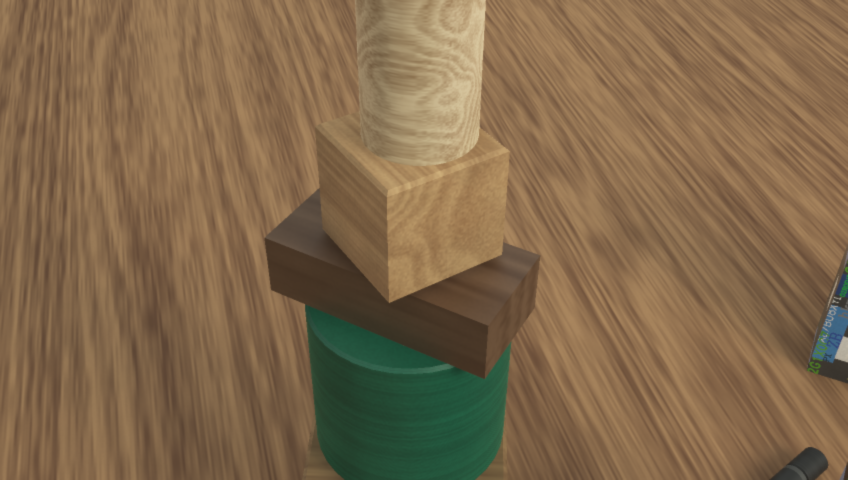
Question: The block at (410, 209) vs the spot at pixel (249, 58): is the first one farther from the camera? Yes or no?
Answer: No.

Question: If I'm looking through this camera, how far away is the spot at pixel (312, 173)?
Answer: The depth is 508 mm.

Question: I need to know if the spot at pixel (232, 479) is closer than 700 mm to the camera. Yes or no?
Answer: Yes.

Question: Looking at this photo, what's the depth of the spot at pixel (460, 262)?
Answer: Roughly 242 mm from the viewpoint.

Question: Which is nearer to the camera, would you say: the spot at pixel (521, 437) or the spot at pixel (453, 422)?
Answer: The spot at pixel (453, 422) is in front.

